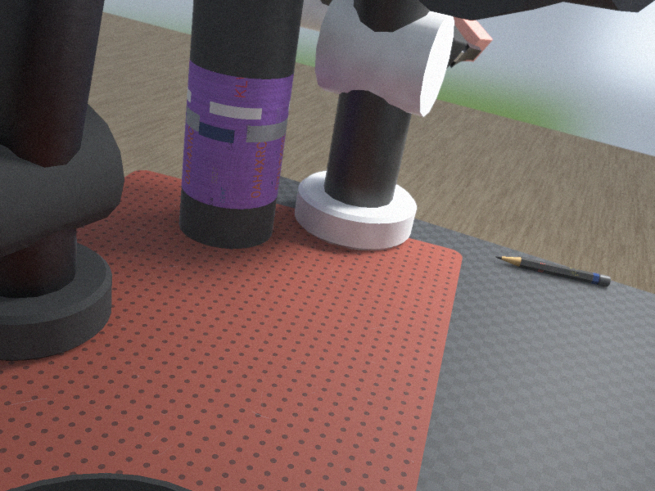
does the spot at [74, 201] exceed 11in in distance from the camera
(Y/N)
Y.
At what distance from the camera does the spot at [186, 354] appear? Report lengths in inches. Leave out the unit.
18.8
Answer this for the image: the pencil seen at [558, 270] closer to the camera than the spot at [471, 44]? (Y/N)
Y.
Compare the depth of the spot at [224, 159] and the spot at [29, 233]; which is closer to the camera?
spot at [29, 233]
